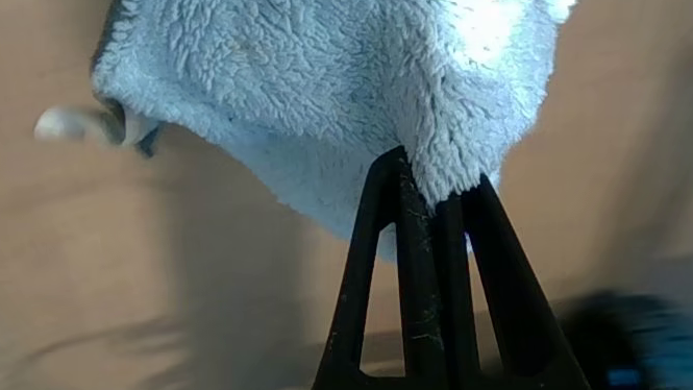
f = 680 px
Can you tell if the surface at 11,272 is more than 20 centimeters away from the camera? Yes.
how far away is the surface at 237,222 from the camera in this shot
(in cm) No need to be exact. Approx. 46 centimeters.
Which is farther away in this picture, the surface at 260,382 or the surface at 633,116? The surface at 260,382.
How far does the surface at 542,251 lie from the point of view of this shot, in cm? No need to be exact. Approx. 54 centimeters.
